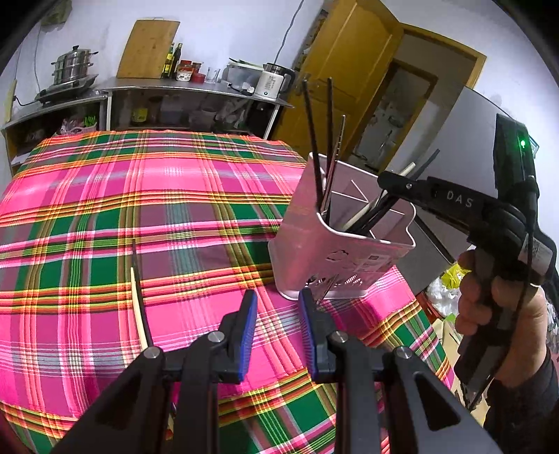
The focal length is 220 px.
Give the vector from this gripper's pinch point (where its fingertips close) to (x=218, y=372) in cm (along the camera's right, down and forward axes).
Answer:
(-2.0, 1.3, -6.6)

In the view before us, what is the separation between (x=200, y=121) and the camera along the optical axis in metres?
1.26

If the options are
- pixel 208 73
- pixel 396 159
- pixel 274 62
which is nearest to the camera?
pixel 208 73

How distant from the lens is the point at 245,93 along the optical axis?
1024 mm

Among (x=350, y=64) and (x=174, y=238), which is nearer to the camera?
(x=174, y=238)

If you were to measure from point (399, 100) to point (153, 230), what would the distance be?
152.13 inches

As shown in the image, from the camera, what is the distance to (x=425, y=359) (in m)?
0.24

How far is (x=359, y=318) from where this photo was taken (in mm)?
258

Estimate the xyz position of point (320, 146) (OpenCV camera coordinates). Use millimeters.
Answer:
(387, -825, 1732)

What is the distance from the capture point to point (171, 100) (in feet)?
3.48

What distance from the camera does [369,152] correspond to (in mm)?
3372

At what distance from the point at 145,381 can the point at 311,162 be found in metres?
0.21

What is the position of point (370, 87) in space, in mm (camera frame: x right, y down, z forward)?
(828, -1339, 1398)

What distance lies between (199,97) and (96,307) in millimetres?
1488

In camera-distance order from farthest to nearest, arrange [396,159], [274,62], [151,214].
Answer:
[396,159]
[274,62]
[151,214]

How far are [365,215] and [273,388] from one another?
0.20m

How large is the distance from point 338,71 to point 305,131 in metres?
0.57

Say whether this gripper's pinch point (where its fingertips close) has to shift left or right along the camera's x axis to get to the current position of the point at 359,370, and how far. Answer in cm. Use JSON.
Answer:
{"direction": "right", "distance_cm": 2.8}

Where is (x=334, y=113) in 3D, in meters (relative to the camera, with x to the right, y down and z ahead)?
(0.482, -1.042, 1.504)

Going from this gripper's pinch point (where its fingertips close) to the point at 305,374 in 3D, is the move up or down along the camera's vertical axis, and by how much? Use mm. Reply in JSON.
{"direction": "down", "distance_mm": 101}

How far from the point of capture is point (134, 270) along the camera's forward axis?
0.633ft

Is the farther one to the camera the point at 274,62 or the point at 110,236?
the point at 274,62

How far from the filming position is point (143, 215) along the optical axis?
0.24 meters

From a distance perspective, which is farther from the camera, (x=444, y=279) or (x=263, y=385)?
(x=444, y=279)

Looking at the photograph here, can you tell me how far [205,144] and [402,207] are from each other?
1.398 ft

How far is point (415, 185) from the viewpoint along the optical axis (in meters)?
0.14

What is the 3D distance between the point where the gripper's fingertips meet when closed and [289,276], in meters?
0.10
